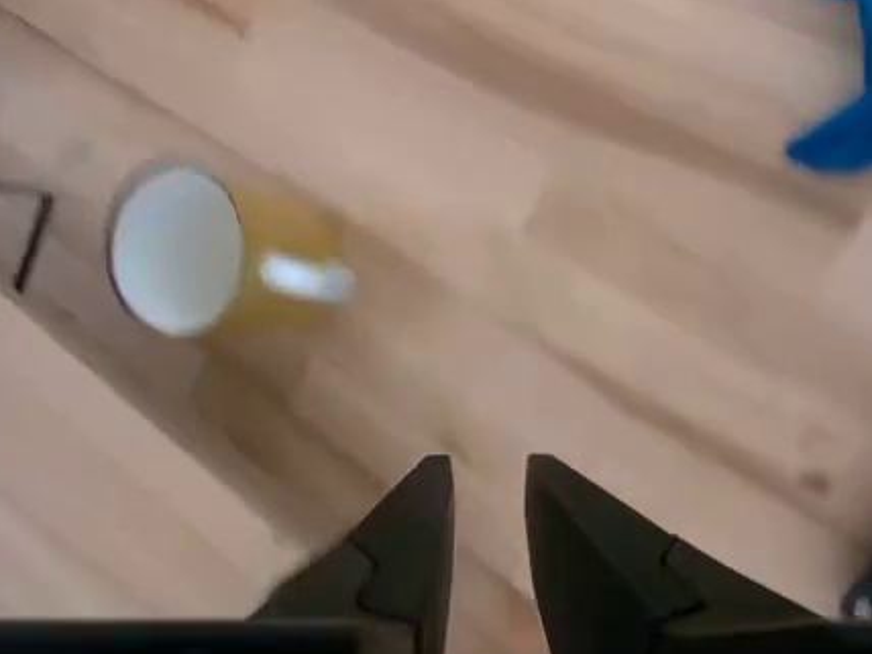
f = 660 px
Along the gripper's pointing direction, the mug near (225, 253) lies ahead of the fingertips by 0.23 m.
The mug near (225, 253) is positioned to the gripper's left.
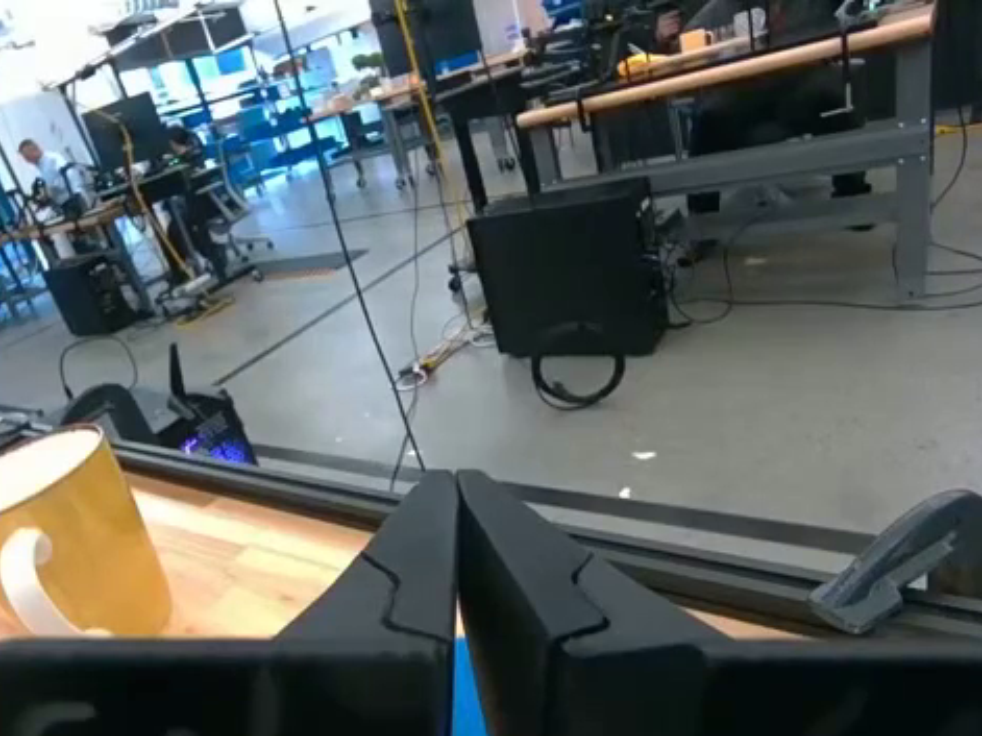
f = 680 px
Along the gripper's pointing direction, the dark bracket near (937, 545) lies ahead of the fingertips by 0.14 m.
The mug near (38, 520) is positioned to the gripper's left.
